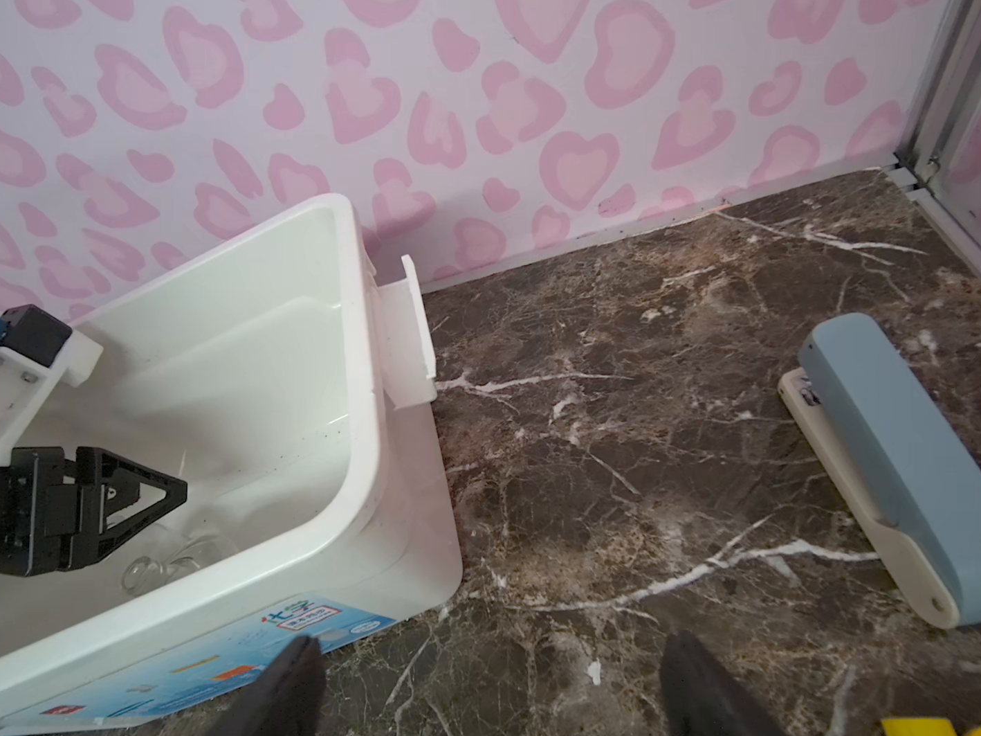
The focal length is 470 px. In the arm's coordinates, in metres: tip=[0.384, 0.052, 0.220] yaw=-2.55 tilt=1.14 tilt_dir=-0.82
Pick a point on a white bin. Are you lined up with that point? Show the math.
White bin: pixel (359, 379)
Spot straight below the gripper: (610, 725)
Offset right in the image ≈ -0.070 m
Offset up in the image ≈ 0.113 m
Image right, in the arm's axes = (cos(yaw), sin(yaw)) = (cos(-2.55), sin(-2.55)) = (-0.830, -0.558)
Image up, in the arm's axes = (-sin(yaw), cos(yaw)) = (0.558, -0.830)
Move = offset right * image right + offset up * image up = -0.070 * (-0.830, -0.558) + 0.113 * (0.558, -0.830) = (0.121, -0.055) m
Goal = tip + move = (0.384, 0.052) + (0.121, -0.055) = (0.505, -0.003) m
Distance to move = sqrt(0.121^2 + (-0.055)^2) = 0.133 m
Lined up (within 0.02 m)? 0.133 >= 0.02, so no
